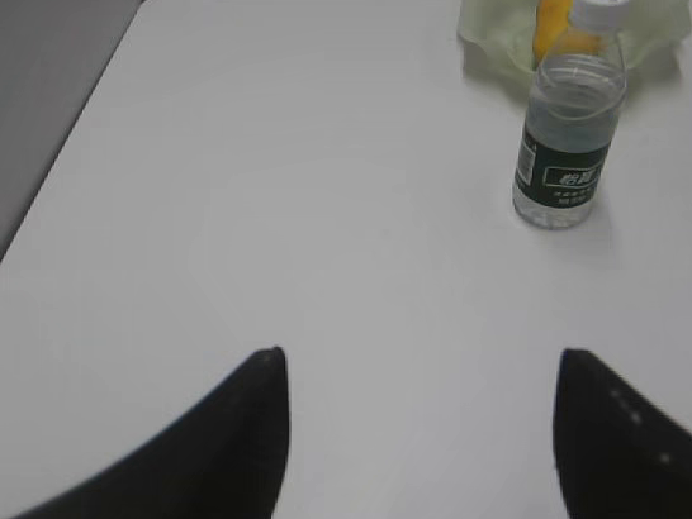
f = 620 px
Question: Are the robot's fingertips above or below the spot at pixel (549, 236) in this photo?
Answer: In the photo, the robot's fingertips are below the spot at pixel (549, 236).

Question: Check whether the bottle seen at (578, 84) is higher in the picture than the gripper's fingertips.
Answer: Yes.

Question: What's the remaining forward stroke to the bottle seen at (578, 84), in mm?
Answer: Counting only the direction the gripper points, the bottle seen at (578, 84) is ahead of the jaw tips by 270 mm.

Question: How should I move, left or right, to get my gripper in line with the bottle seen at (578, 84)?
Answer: The side of the gripper that the bottle seen at (578, 84) is on is the right.

